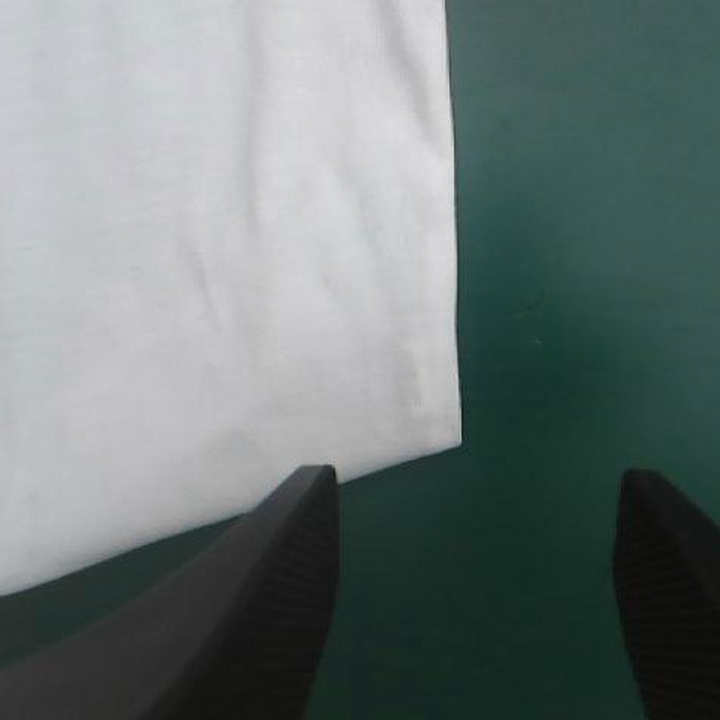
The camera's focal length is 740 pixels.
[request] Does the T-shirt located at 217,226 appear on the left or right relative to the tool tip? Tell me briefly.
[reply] Confirmed: left.
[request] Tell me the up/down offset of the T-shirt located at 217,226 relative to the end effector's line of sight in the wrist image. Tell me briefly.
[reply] 1.0 inches up in the wrist view.
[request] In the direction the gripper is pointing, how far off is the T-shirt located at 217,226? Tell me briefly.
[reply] 3.8 inches or so.
